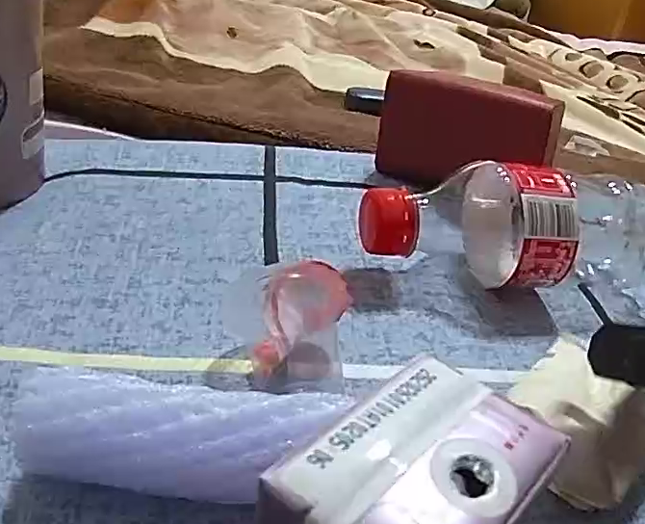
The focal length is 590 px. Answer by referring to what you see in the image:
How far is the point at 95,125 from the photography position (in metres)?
0.490

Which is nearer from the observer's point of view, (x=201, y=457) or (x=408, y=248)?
(x=201, y=457)

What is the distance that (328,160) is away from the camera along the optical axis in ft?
1.205

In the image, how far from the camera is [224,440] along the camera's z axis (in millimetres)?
145

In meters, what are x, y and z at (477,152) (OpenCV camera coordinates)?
(0.086, -0.064, 0.327)

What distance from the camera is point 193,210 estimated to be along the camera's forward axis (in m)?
0.297

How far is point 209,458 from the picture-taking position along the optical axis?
144mm

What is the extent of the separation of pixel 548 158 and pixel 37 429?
0.298 meters

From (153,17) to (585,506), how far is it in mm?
778

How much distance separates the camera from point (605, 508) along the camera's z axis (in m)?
0.158

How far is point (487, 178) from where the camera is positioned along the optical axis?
25.2 centimetres

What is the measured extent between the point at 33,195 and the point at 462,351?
236 millimetres

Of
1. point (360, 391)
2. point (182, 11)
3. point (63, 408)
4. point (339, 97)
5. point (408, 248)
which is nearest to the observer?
point (63, 408)

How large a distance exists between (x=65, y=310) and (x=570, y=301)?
0.230 m

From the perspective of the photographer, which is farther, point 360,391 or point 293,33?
point 293,33

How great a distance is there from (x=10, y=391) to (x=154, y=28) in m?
0.645

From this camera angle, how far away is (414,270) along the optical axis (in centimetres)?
27.6

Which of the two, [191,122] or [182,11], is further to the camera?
[182,11]

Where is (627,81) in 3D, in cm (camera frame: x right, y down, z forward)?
(61.9, -41.1, 109.4)

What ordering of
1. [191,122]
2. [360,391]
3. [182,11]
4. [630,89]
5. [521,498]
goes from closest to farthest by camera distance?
[521,498] → [360,391] → [191,122] → [182,11] → [630,89]

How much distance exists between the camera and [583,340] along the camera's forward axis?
0.818 ft

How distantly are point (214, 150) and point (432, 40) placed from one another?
0.741 metres

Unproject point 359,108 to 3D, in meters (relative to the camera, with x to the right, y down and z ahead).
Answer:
(0.039, -0.174, 0.653)
